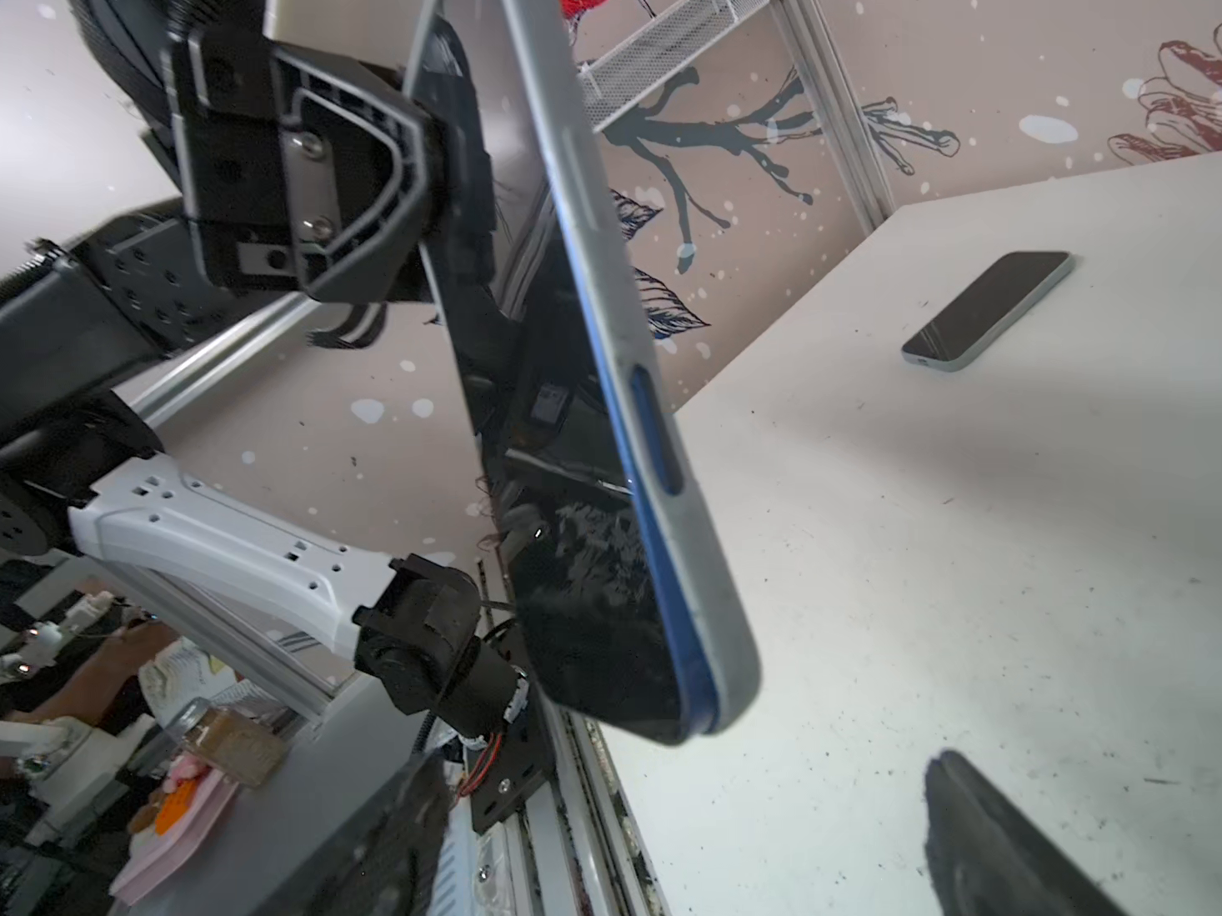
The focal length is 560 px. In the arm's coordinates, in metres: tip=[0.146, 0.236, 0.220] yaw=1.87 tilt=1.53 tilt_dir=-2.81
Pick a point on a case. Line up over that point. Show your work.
Case: at (710, 573)
Where the gripper would land: below the image
Offset right in the image ≈ 0.018 m
Offset up in the image ≈ 0.017 m
Image right, in the arm's axes = (cos(yaw), sin(yaw)) = (cos(1.87), sin(1.87)) = (-0.295, 0.956)
Image up, in the arm's axes = (-sin(yaw), cos(yaw)) = (-0.956, -0.295)
Move = offset right × image right + offset up × image up = 0.018 × (-0.295, 0.956) + 0.017 × (-0.956, -0.295) = (-0.022, 0.012) m
Target = tip + move = (0.146, 0.236) + (-0.022, 0.012) = (0.124, 0.248) m
Length of the move = √((-0.022)² + 0.012²) = 0.025 m
Already lined up (within 0.02 m)? 0.025 ≥ 0.02, so no
